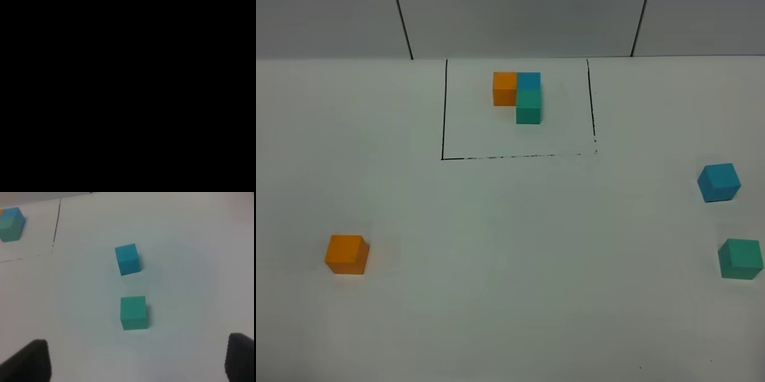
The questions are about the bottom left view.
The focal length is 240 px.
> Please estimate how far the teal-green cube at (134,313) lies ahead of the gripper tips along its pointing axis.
23.1 centimetres.
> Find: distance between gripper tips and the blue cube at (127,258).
33.3 centimetres in a straight line.
